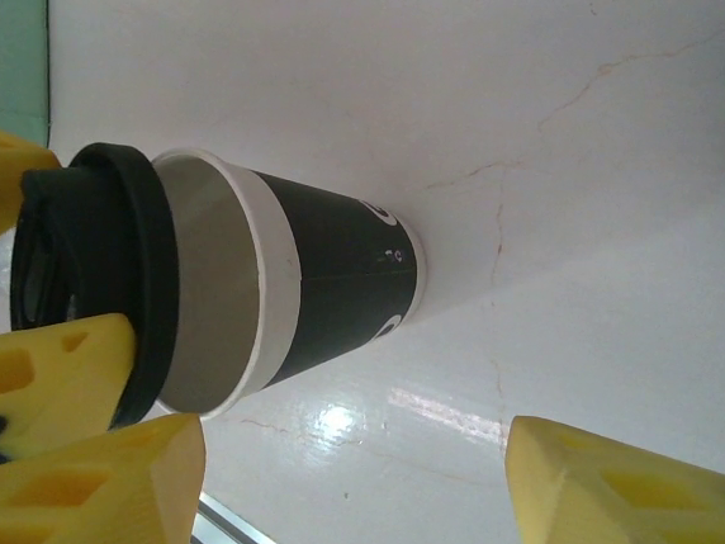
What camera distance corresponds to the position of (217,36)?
1.034 feet

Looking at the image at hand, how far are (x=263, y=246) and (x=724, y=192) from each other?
14.6cm

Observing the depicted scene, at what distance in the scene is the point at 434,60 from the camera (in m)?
0.22

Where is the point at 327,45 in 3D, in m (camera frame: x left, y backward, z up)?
(0.018, -0.259, 0.120)

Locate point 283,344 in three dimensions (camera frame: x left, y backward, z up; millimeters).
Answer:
(23, -145, -21)

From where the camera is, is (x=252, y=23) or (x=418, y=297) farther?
(x=252, y=23)

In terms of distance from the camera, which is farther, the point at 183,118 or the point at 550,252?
the point at 183,118

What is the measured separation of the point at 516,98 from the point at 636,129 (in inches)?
1.85

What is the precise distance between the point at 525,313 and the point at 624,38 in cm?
10.6

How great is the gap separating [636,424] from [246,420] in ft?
0.72

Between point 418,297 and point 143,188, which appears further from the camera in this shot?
point 418,297

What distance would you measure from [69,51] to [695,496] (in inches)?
21.95

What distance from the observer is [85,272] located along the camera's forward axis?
0.12 metres

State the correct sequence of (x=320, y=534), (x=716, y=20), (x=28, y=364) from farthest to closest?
(x=320, y=534) → (x=716, y=20) → (x=28, y=364)

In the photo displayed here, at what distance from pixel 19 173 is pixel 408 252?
0.14 meters

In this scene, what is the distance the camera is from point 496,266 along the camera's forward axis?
0.21 m

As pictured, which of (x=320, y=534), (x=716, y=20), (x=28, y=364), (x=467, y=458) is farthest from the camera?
(x=320, y=534)

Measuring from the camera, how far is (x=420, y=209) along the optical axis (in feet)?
0.75

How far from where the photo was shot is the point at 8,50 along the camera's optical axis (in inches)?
17.73

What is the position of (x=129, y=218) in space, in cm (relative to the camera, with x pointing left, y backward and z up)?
(6.1, -12.9, 1.4)

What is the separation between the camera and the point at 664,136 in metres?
0.17

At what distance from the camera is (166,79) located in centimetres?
35.4

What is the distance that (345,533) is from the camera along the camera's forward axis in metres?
0.27
